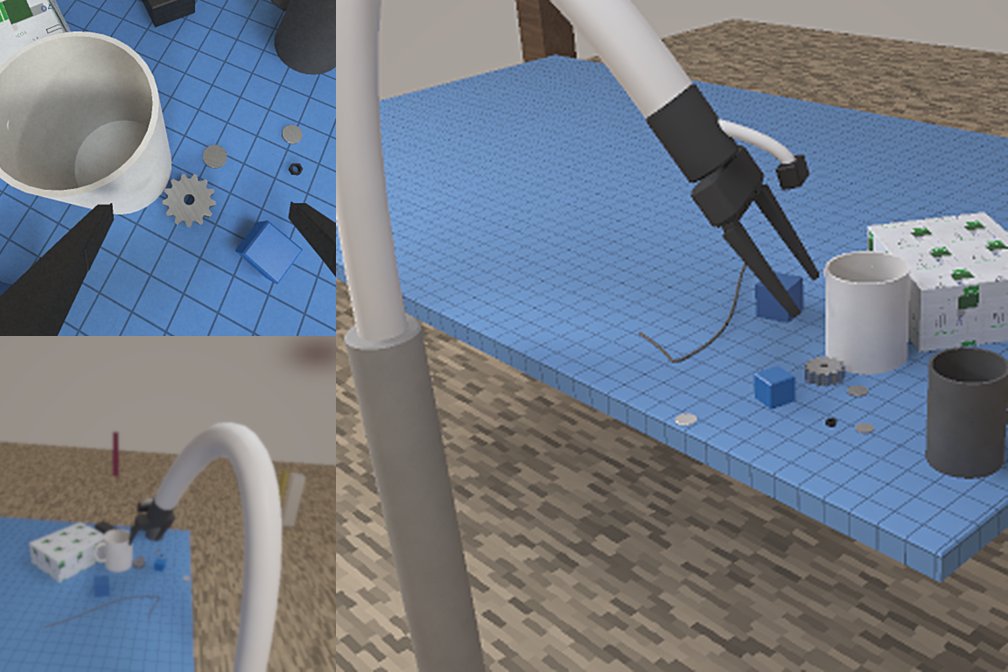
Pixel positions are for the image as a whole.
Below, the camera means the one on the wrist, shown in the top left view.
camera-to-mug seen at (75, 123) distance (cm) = 20.4
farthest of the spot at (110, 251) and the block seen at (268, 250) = spot at (110, 251)
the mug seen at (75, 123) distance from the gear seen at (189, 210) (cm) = 11.5
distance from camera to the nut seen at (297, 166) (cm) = 20.8
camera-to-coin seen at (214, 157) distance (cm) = 21.7
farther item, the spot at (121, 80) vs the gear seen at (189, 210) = gear seen at (189, 210)
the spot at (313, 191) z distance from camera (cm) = 20.4
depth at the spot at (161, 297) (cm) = 19.3
